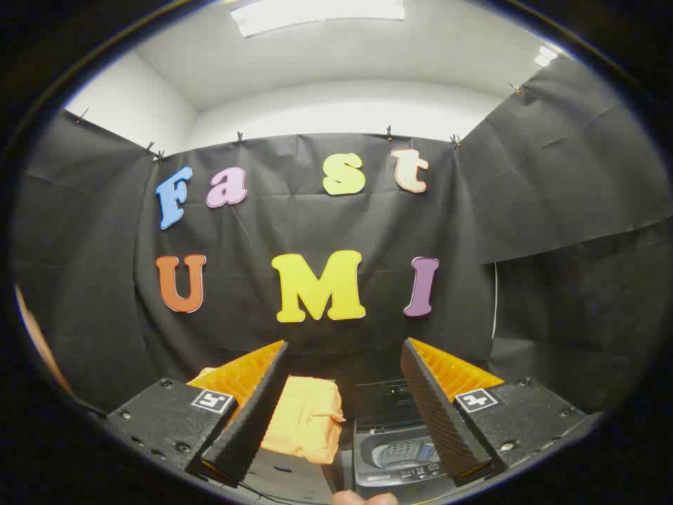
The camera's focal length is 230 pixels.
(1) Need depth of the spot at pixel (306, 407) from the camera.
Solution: 37.2 centimeters.
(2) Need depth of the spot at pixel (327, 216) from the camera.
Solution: 92.6 centimeters.
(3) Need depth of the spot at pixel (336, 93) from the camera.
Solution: 123.0 centimeters.
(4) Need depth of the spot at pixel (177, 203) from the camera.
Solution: 92.0 centimeters.
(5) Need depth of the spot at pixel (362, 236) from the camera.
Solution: 91.6 centimeters.
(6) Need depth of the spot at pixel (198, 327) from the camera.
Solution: 84.6 centimeters.
